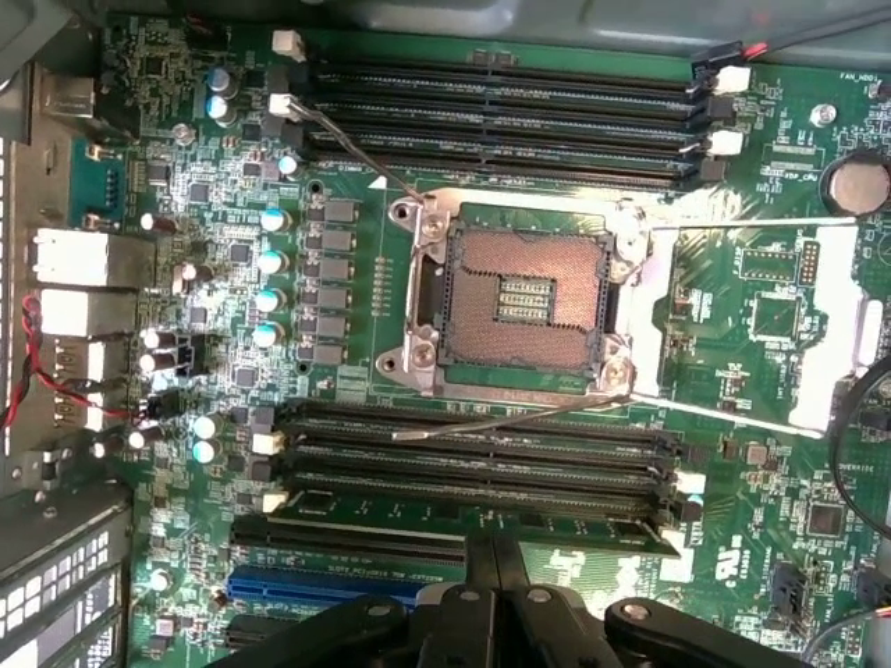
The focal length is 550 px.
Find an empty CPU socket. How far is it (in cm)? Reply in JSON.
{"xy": [522, 301], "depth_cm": 20.1}
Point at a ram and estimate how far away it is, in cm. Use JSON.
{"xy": [416, 515], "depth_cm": 19.0}
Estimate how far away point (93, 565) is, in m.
0.193
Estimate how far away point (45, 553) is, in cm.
16.8
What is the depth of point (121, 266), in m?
0.184
